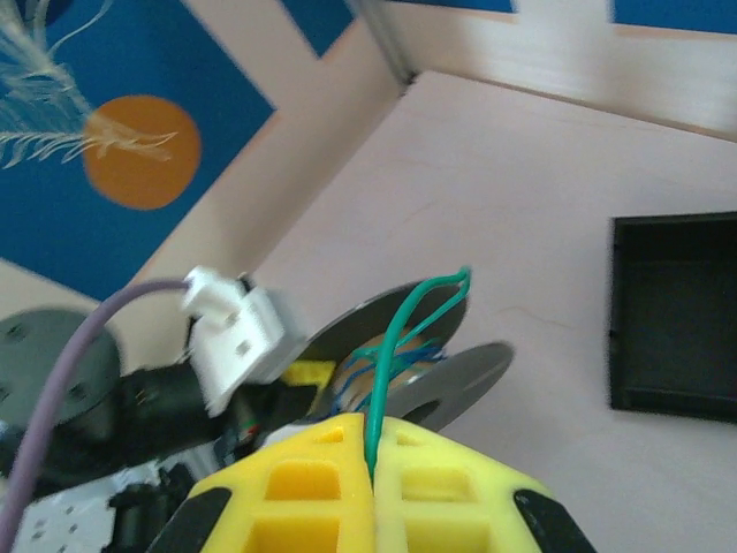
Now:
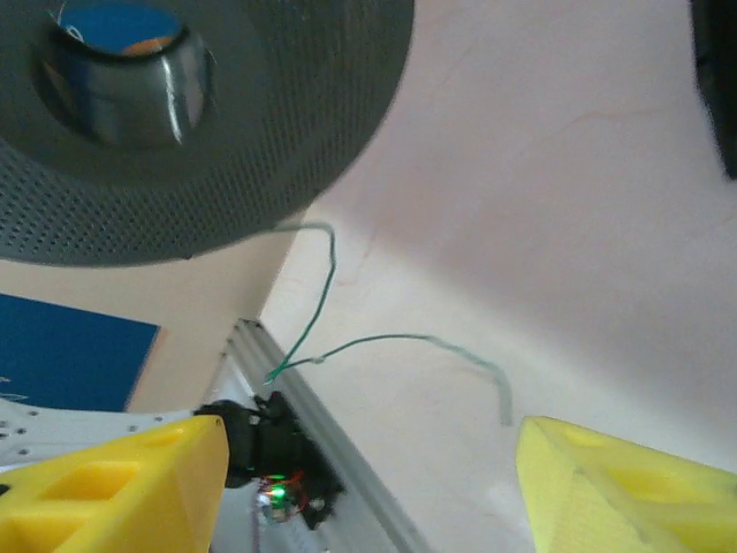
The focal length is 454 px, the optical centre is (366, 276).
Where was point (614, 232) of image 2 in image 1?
[525, 411]
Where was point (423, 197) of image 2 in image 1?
hidden
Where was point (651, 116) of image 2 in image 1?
[563, 330]
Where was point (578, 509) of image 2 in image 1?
on the gripper
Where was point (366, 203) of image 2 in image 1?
[313, 303]
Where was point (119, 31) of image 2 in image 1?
[111, 81]
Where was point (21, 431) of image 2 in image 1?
out of view
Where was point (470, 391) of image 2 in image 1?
hidden
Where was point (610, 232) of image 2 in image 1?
[523, 410]
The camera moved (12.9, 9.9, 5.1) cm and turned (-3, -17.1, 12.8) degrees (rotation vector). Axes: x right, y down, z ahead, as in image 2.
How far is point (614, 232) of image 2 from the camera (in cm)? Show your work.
In image 1: (525, 411)
Lens distortion: small
Without the rotation = (525, 411) rotated by (3, 17.1, -12.8) degrees = (726, 346)
Shift in y = 346 - 232 = 114 px
Pixels from centre = 346 - 276 = 70 px
Depth = (focal length * move down - pixels from centre * move ahead) / shift = (454 * 9.9 - 70 * 5.1) / 114 = (4494.6 - 357) / 114 = 4137.6 / 114 = 36.3 cm
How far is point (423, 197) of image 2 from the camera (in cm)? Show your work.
In image 1: hidden, so can't triangulate
Depth by eye ~ 54.3 cm
